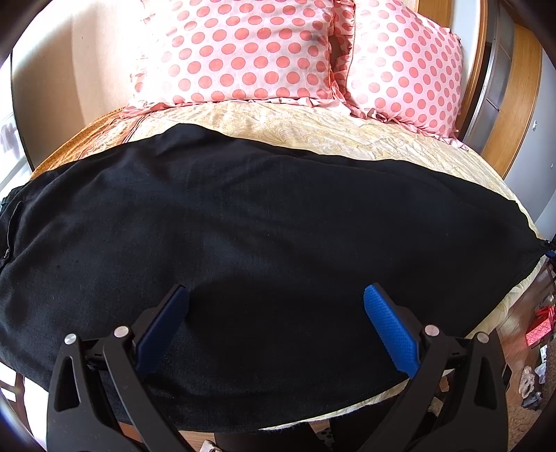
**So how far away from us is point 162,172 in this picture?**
6.8 inches

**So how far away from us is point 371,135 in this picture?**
13.5 inches

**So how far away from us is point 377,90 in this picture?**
16.0 inches

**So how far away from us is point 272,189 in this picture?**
6.7 inches

